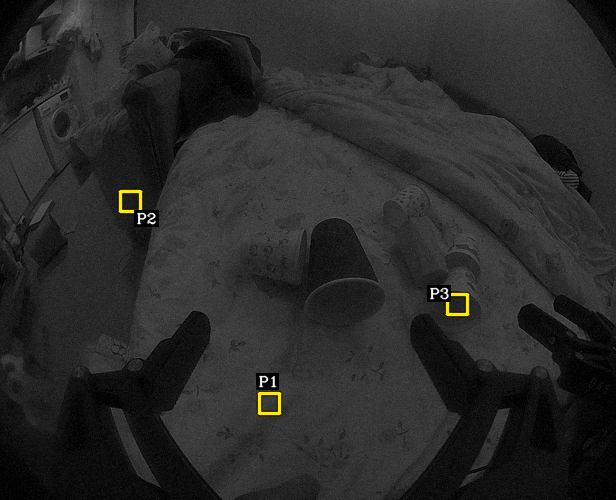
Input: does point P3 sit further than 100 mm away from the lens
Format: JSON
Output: {"estimate": true}
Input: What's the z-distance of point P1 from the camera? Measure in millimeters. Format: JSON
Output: {"estimate_mm": 197}
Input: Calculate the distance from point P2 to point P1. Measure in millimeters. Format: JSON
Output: {"estimate_mm": 838}
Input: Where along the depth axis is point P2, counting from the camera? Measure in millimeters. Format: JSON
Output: {"estimate_mm": 672}
